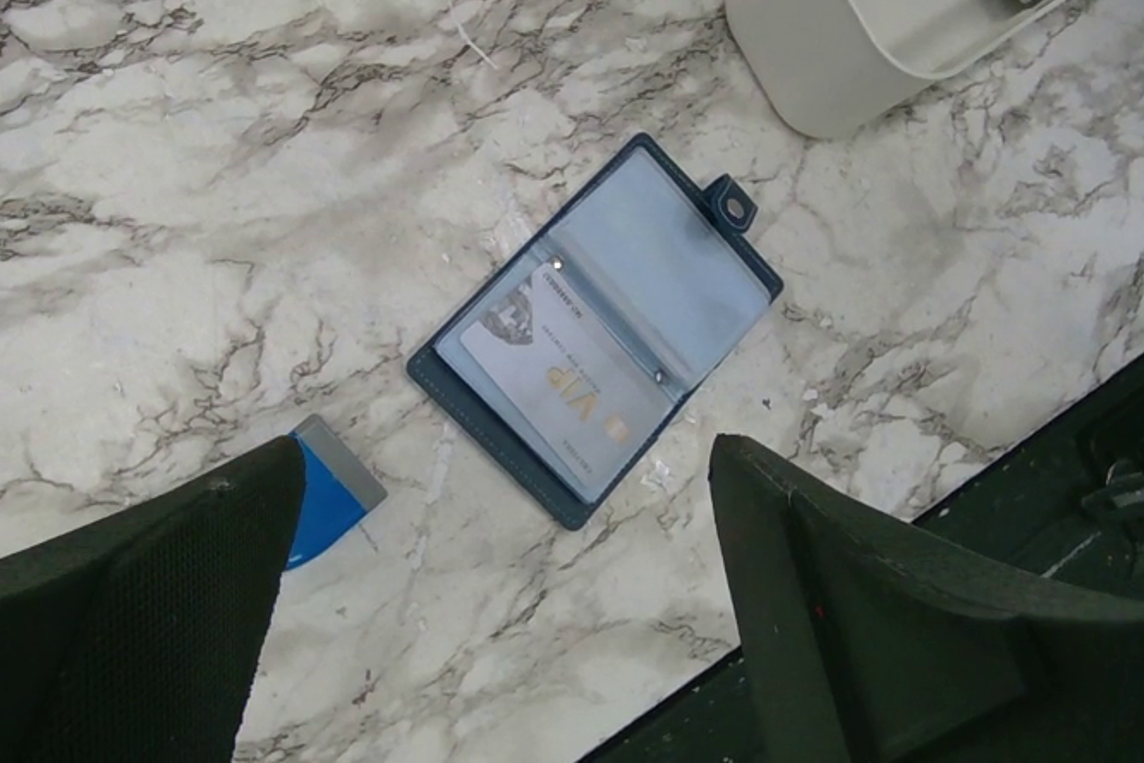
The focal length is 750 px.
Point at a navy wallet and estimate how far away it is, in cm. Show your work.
Position in the image: (600, 325)
Endpoints: (487, 451), (740, 192)
Span in the image = sqrt((740 - 487)^2 + (451 - 192)^2) = 362 px
Physical span: about 16.0 cm
Depth = focal length * physical span / span in the image = 750 * 16.0 / 362 = 33.1 cm
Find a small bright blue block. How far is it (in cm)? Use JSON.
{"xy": [322, 495], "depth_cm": 27.8}
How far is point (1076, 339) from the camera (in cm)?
41.7
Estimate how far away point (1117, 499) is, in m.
0.402
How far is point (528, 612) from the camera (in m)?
0.318
